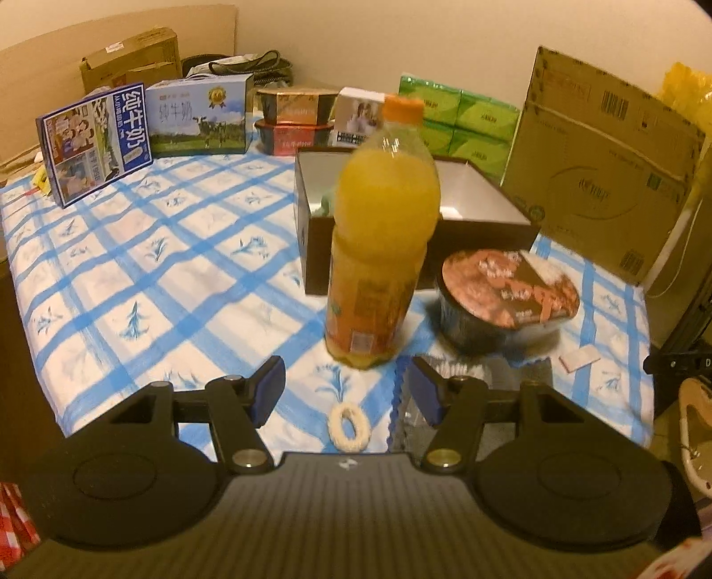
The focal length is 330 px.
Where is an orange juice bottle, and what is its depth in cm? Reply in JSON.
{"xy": [386, 200], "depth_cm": 23.6}
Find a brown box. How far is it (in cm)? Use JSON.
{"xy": [478, 204], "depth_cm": 58.7}
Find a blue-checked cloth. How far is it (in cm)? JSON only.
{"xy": [171, 274], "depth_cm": 42.7}
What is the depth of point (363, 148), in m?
0.236
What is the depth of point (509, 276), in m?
0.376
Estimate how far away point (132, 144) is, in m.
0.641
